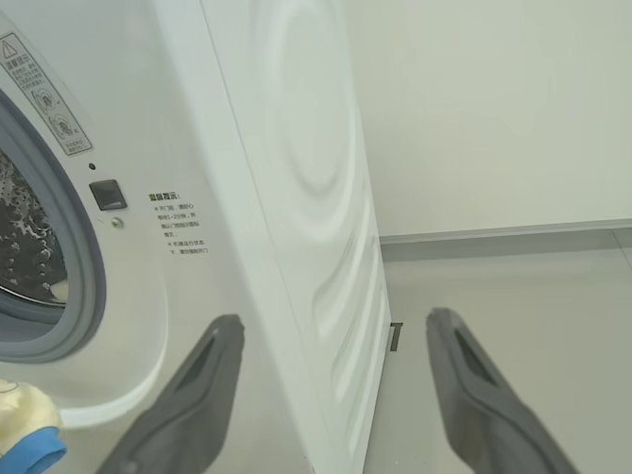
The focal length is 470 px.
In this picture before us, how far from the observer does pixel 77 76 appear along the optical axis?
0.286 meters

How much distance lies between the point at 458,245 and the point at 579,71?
1.465 ft

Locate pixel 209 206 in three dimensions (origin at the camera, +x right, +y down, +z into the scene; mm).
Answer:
(-70, -20, 309)

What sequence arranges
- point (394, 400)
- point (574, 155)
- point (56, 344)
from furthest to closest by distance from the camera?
point (574, 155) → point (394, 400) → point (56, 344)

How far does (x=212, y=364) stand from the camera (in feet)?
0.298

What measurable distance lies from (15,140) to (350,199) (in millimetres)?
373

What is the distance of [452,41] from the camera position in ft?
2.733

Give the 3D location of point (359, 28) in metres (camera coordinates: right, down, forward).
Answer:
(0.078, -0.373, 0.845)

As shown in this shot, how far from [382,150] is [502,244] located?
1.248ft

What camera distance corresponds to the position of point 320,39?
491mm

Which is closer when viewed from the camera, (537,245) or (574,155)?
(574,155)

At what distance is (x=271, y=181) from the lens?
0.374 meters

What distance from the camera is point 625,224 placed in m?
0.925

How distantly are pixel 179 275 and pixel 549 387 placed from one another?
60.7 centimetres

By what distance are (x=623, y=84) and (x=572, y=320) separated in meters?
0.438

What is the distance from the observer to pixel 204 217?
0.313 metres

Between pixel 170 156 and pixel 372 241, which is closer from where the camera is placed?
pixel 170 156

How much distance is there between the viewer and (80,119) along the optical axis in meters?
0.320

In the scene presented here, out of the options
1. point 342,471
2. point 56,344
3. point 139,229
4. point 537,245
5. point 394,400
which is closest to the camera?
point 139,229

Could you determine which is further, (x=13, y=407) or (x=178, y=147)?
(x=13, y=407)

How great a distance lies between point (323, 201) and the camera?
19.47 inches

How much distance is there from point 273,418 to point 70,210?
239 millimetres

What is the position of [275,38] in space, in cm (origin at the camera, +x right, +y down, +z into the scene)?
(-3.3, -16.1, 38.6)
